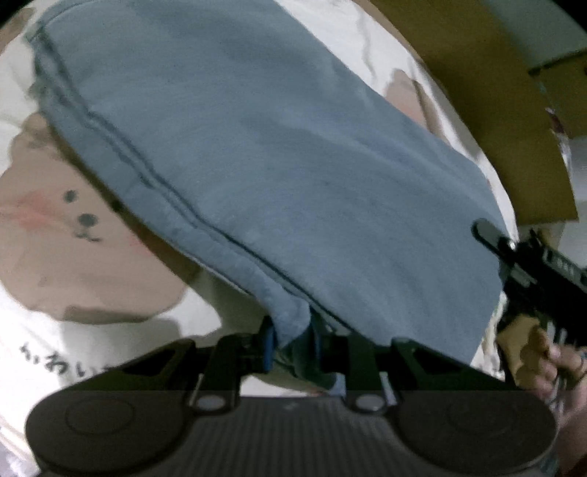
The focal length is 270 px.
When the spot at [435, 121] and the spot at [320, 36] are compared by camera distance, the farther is the spot at [435, 121].
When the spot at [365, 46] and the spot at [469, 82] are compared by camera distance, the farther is the spot at [469, 82].
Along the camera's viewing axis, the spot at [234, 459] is 4.0cm out.
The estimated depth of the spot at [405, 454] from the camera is 3.8cm.
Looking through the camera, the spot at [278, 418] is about 5.2cm away.
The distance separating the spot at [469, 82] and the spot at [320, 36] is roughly 38.1cm.
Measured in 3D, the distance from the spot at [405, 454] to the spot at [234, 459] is 3.2cm.
